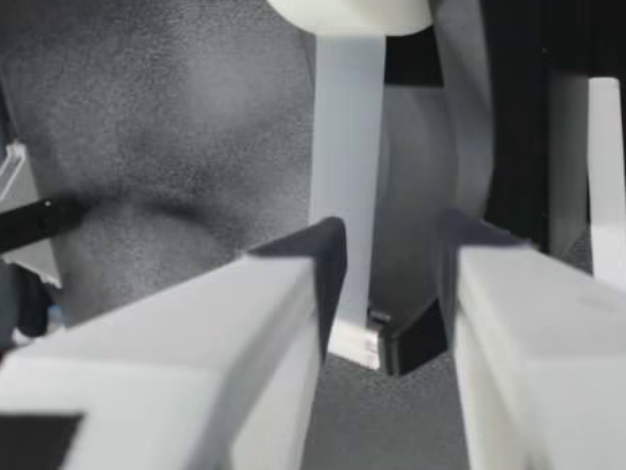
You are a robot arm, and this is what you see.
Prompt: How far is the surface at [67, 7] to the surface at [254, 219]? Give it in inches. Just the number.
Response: 4.9

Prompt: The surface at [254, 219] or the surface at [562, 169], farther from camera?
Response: surface at [254, 219]

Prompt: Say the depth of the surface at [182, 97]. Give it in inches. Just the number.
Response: 12.2

